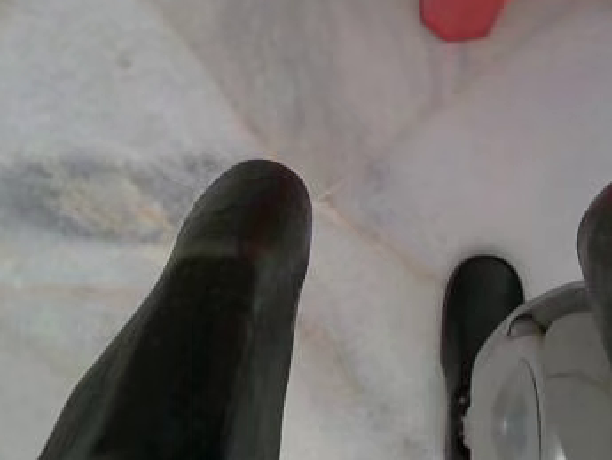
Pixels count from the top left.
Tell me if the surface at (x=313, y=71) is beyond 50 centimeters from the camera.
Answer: Yep.
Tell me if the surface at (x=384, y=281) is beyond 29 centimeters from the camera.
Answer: Yep.
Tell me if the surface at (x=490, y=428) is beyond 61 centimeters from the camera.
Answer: Nope.
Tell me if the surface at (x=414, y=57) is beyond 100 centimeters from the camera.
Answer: Nope.
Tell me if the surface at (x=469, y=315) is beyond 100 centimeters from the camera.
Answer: Nope.
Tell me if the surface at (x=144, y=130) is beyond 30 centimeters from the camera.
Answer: Yep.
